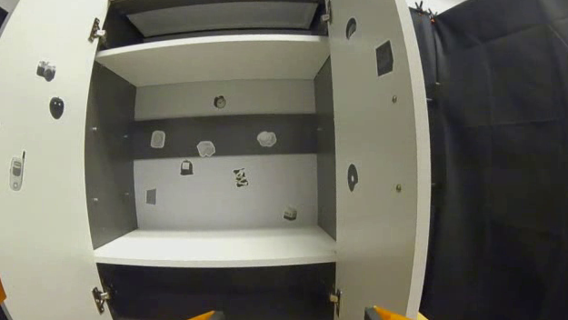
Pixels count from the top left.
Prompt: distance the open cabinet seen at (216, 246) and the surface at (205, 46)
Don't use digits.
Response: Forty-five centimetres.

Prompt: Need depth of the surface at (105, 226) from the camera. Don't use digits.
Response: Fifty-three centimetres.

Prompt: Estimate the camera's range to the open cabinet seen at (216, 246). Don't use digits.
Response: Fifty-four centimetres.

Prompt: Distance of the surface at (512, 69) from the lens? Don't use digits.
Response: Seventy-five centimetres.

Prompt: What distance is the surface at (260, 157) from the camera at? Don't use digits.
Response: Seventy-five centimetres.

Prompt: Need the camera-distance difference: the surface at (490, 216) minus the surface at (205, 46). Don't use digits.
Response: Twenty-eight centimetres.

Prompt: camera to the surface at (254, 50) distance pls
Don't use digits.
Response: Fifty-seven centimetres.

